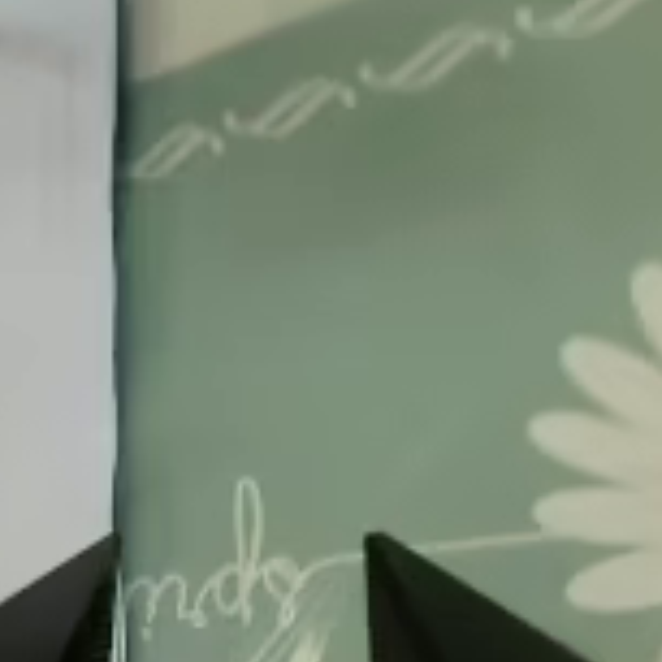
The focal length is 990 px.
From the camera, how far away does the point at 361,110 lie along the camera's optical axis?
9.30 inches

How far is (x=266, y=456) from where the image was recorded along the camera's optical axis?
0.268 metres

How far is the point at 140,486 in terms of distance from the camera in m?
0.286

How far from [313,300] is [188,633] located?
11.4 cm

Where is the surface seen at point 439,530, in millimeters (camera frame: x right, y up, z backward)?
(27, -51, -255)

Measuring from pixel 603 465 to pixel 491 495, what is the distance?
0.092 ft

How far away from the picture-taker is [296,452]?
26.4 centimetres

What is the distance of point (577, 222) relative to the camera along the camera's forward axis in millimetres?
225

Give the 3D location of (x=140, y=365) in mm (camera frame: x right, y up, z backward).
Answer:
(-54, -10, -276)

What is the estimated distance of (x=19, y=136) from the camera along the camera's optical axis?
272mm

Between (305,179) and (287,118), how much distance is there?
0.60 inches

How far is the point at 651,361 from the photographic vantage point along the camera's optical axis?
0.226 meters

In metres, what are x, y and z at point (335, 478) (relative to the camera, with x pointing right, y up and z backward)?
(0.001, -0.039, -0.262)

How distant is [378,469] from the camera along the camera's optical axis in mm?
257

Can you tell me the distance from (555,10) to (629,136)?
30mm

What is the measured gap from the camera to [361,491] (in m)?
0.260

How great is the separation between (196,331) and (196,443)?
0.033m

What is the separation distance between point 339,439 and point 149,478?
6.3 cm
